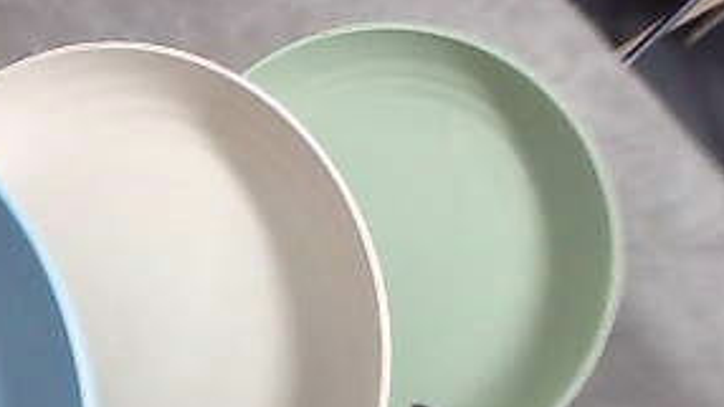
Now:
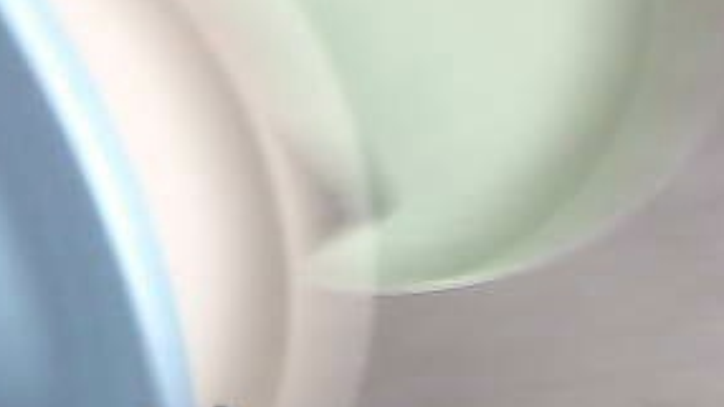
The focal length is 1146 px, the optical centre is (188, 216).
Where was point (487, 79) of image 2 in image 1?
[471, 319]
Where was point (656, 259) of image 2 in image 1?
out of view
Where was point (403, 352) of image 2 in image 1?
out of view
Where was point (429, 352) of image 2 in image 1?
out of view
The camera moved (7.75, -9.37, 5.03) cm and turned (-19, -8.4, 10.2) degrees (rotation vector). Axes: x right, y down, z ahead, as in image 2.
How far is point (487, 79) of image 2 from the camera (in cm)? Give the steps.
Match in image 1: (471, 319)
Lens distortion: small
Without the rotation = (471, 319) rotated by (19, 8.4, -10.2) degrees = (651, -144)
Disparity in y = -144 - 79 = -223 px
Pixels from centre = -144 - 216 = -360 px
Depth = (focal length * move down - pixels from centre * move ahead) / disparity = (1146 * (-9.37) - (-360) * 5.03) / (-223) = (-10738.02 - (-1810.8)) / (-223) = -8927.22 / (-223) = 40.0 cm
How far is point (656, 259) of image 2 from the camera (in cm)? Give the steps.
Match in image 1: out of view, so can't triangulate
Estimated depth: about 51.6 cm
